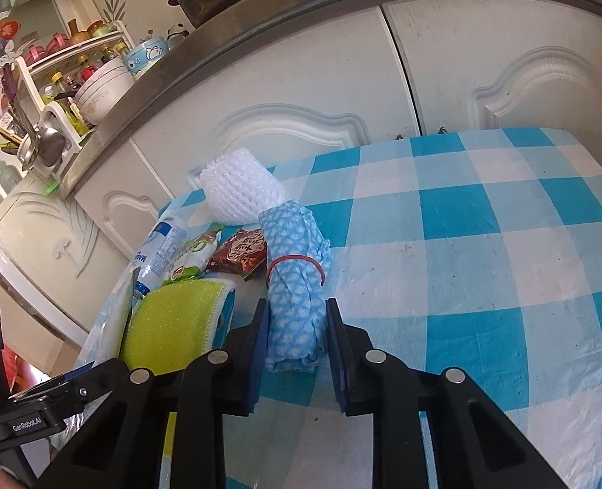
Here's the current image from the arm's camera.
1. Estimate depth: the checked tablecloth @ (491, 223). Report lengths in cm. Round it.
15 cm
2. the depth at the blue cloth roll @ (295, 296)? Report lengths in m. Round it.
0.12 m
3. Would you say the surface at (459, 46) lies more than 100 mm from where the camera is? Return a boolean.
true
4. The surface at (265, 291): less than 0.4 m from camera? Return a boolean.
true
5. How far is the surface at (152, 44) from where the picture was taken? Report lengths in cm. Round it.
38 cm
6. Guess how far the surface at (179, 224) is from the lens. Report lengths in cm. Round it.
27 cm
